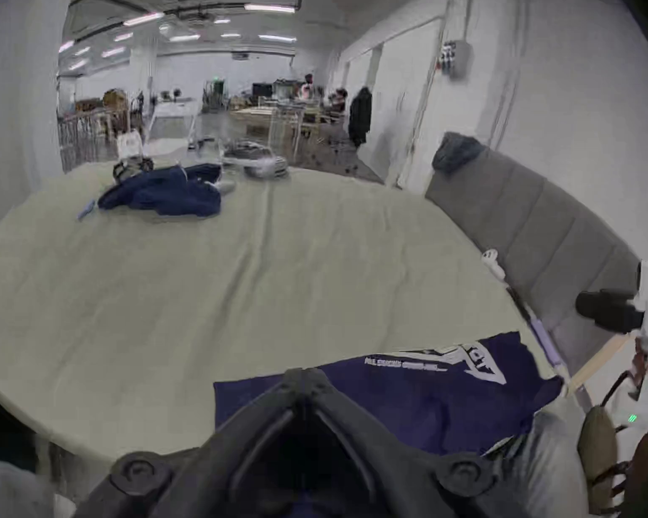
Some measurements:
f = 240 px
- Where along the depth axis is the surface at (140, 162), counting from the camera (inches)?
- The camera is 26.1 inches from the surface at (140, 162).
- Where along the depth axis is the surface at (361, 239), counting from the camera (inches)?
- The camera is 25.2 inches from the surface at (361, 239).
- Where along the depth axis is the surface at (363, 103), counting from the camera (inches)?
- The camera is 103.0 inches from the surface at (363, 103).
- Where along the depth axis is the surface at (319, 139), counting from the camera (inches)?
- The camera is 138.4 inches from the surface at (319, 139).
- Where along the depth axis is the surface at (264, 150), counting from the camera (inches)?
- The camera is 34.2 inches from the surface at (264, 150).
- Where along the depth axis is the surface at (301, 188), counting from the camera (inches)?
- The camera is 33.6 inches from the surface at (301, 188).
